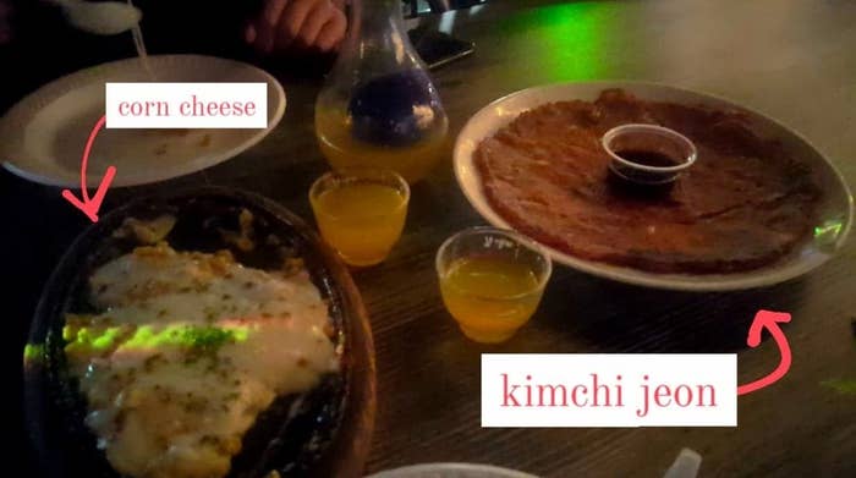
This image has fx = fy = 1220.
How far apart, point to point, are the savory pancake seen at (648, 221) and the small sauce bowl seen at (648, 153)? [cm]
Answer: 6.8 cm.
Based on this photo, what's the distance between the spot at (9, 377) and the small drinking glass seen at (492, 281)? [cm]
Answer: 28.4 cm.
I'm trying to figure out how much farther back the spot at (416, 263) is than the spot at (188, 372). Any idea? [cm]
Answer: 12.3 cm.
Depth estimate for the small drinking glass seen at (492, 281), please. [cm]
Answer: 73.7 cm.
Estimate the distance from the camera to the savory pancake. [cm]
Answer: 79.9 cm.
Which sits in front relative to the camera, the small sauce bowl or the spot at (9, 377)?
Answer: The spot at (9, 377).
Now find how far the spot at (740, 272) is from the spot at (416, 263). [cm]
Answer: 20.1 cm.
